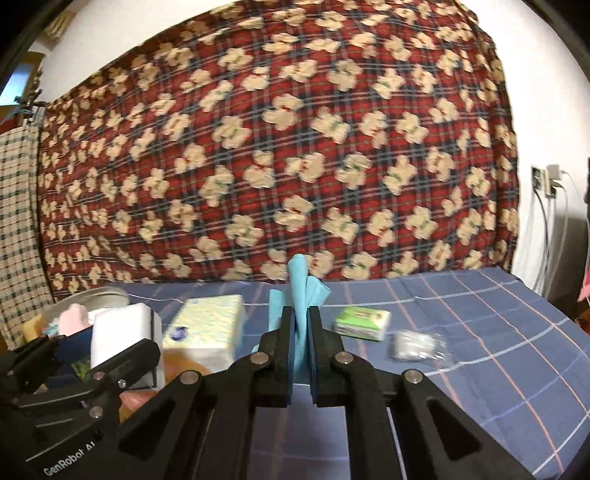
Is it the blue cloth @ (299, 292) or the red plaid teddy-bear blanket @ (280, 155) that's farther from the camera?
the red plaid teddy-bear blanket

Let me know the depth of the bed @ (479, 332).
24.7 centimeters

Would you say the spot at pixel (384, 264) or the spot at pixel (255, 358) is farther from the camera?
the spot at pixel (384, 264)

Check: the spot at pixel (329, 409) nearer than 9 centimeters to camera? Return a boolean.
false

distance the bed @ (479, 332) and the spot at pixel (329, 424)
26.3 centimeters

